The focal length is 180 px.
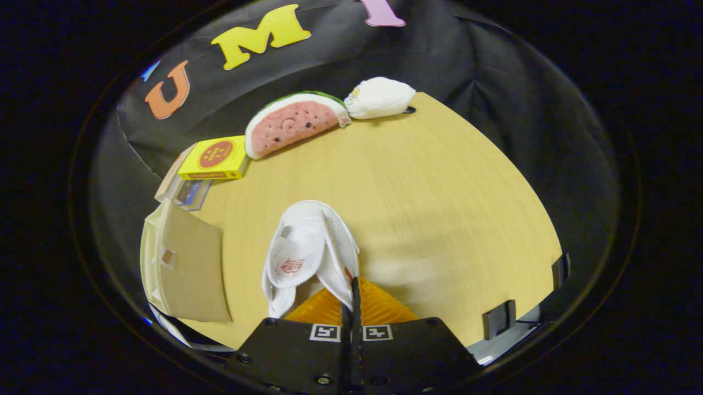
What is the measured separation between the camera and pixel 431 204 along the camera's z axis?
0.27 m

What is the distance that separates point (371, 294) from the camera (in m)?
0.11

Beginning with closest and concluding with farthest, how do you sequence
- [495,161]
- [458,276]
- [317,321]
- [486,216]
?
[317,321]
[458,276]
[486,216]
[495,161]

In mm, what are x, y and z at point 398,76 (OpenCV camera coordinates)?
(174, -595, 541)

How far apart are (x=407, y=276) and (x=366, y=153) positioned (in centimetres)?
29.5

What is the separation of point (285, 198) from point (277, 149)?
19.4cm

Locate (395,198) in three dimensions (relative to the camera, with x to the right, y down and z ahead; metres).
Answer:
(0.065, -0.004, 0.294)

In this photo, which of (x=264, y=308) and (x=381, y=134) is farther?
(x=381, y=134)

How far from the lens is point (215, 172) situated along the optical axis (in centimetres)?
37.6

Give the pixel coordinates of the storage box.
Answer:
(187, 269)

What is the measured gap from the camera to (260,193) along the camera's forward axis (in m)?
0.37

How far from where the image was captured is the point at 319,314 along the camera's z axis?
8.2 cm

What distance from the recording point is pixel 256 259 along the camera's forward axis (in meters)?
0.27

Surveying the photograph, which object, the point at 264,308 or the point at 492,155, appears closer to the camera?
the point at 264,308

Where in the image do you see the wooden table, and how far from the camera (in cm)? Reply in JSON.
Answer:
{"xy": [439, 208], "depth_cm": 26.1}

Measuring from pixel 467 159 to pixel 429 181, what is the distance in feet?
0.40

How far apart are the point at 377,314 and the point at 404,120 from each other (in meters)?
0.51

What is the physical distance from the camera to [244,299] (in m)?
0.22

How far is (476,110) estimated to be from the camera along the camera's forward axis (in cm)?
62.3

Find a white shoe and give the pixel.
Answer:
[307,252]

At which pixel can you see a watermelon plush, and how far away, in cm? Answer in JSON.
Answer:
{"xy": [294, 123], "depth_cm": 37.9}
